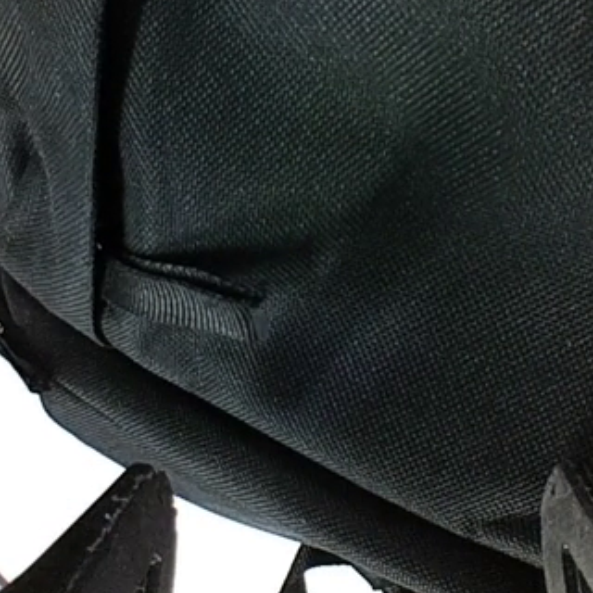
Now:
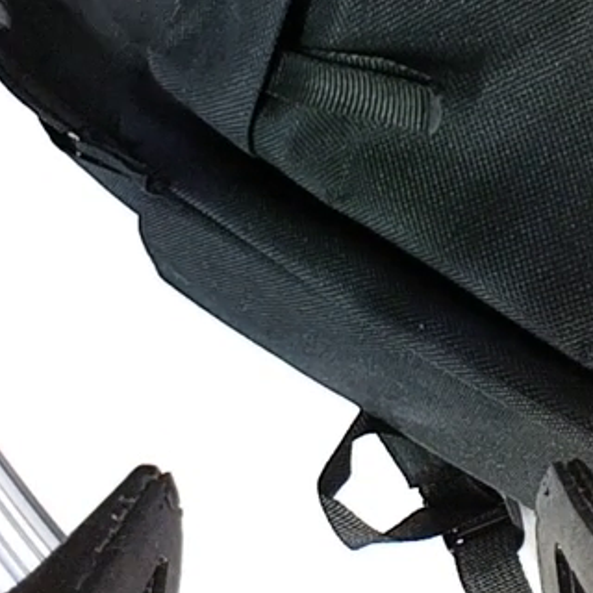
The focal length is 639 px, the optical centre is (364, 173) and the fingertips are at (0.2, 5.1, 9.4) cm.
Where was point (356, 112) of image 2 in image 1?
[185, 321]
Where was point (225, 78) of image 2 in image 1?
[60, 283]
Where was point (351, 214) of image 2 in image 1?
[214, 401]
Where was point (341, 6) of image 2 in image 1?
[147, 209]
